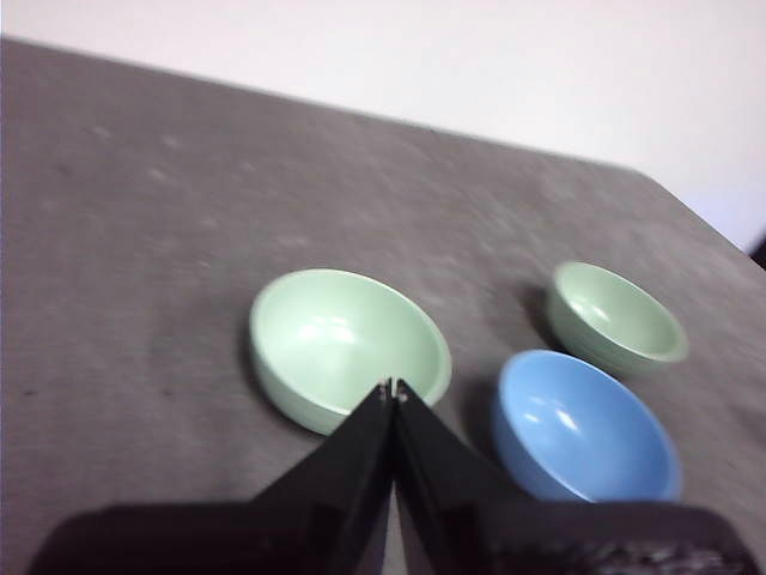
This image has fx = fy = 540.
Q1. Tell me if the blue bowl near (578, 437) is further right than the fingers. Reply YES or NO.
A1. YES

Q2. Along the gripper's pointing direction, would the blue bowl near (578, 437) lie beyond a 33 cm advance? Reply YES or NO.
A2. NO

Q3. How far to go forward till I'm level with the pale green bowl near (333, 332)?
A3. It's 10.6 in.

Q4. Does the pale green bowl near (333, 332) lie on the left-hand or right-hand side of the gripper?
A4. I'd say left.

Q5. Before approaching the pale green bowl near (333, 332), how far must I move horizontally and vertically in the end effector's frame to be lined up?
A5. Shift 1.8 in left and 4.3 in down.

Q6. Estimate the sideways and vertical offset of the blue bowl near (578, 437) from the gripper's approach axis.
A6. Shift 5.9 in right and 7.7 in down.

